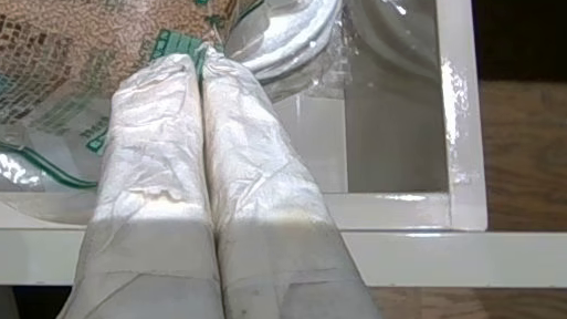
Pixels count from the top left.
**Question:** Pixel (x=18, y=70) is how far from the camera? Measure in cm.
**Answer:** That's 25.2 cm.

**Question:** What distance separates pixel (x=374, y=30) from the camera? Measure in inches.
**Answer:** Maybe 12.3 in.

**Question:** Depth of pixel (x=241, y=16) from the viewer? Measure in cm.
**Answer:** That's 27.1 cm.

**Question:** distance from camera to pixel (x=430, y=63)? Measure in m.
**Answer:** It's roughly 0.276 m from the lens.

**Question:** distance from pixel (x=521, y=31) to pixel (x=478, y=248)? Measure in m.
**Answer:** 0.735 m or so.

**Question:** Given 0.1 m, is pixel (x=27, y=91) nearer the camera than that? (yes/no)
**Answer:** No

